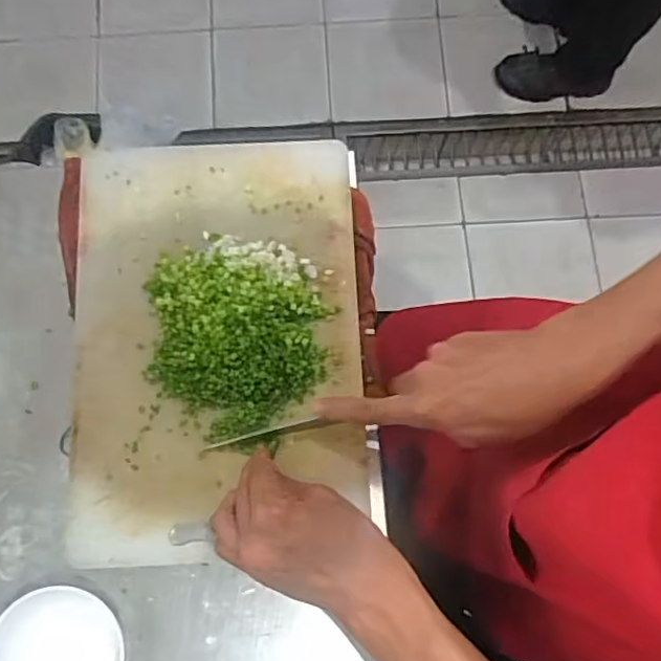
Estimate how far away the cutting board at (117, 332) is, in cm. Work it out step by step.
Edge pixels: (205, 144), (205, 563)
Actual size: about 33.4 cm
Apparent size = 563 - 144 = 419 px
Focal length: about 610 px
Distance = focal length * actual size / apparent size = 610 * 33.4 / 419 = 48.6 cm
